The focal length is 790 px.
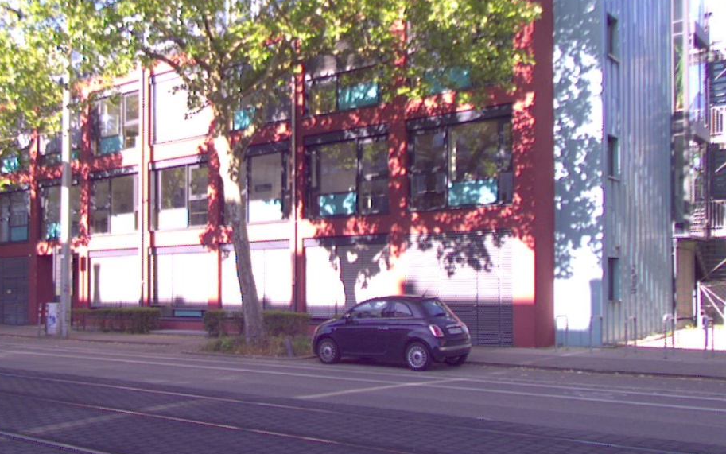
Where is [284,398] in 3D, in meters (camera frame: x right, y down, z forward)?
(-1.07, 2.27, 10.65)

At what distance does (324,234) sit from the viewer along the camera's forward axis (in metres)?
24.7

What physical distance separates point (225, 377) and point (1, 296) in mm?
24965

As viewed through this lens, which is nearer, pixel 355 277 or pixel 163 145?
pixel 355 277

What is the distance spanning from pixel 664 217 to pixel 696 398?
1524cm

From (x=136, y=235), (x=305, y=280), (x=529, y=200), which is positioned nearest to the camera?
(x=529, y=200)

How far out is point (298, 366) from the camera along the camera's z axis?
17349 millimetres

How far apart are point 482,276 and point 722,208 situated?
17617 mm

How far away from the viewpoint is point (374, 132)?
946 inches

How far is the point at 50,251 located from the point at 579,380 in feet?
81.8

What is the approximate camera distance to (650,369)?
15785 mm

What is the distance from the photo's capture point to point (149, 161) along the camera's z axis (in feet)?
96.7

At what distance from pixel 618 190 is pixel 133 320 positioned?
16.0 meters

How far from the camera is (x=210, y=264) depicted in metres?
27.4

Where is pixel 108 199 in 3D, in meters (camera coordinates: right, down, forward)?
(-12.23, -1.28, 37.02)

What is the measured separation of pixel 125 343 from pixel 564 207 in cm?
1347

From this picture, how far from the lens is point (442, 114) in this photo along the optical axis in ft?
74.7

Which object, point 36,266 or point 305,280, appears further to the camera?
point 36,266

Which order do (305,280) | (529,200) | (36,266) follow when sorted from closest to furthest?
(529,200), (305,280), (36,266)

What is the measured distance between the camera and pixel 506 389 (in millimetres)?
13097

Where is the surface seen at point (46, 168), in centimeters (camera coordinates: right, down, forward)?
(-1378, -248, 3329)

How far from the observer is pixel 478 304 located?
21.8m
